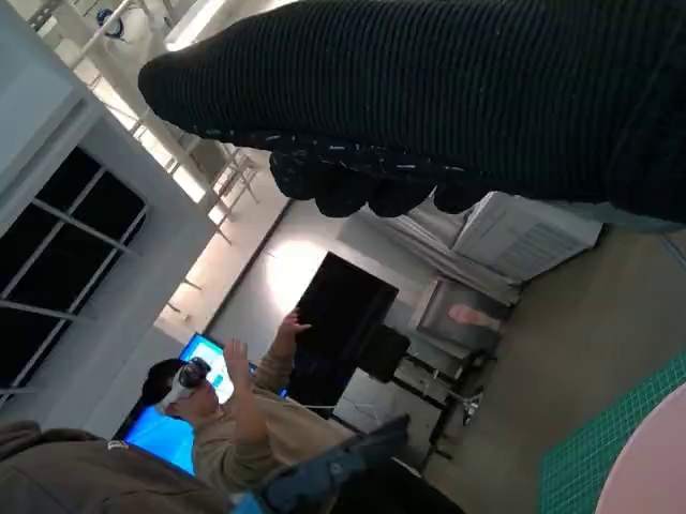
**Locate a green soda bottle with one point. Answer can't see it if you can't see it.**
can't see it

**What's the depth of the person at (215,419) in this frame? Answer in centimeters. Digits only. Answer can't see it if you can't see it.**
114.7

